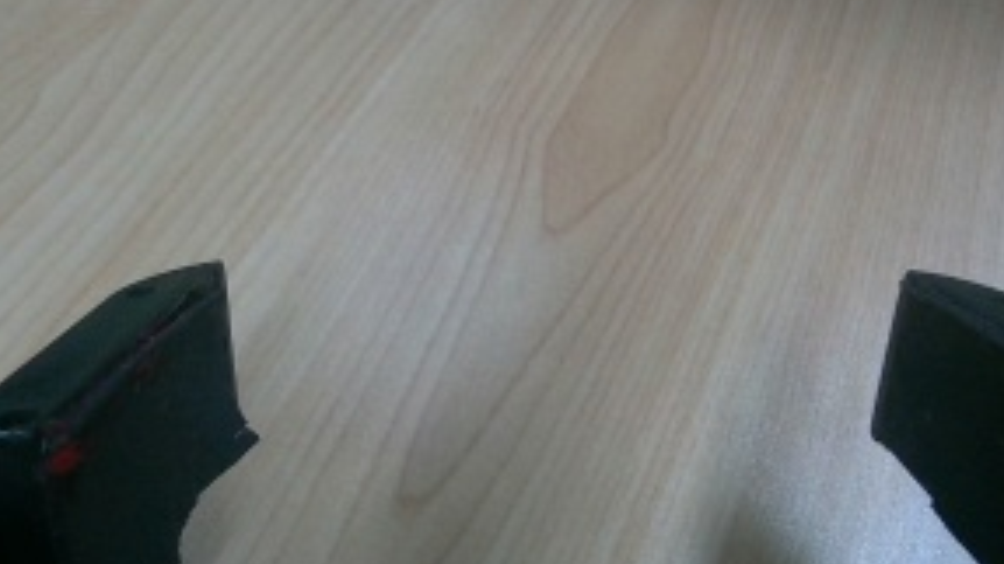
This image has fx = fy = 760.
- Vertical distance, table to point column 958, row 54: 0.0 centimeters.
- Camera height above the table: 11.8 centimeters.
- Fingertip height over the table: 2.0 centimeters.
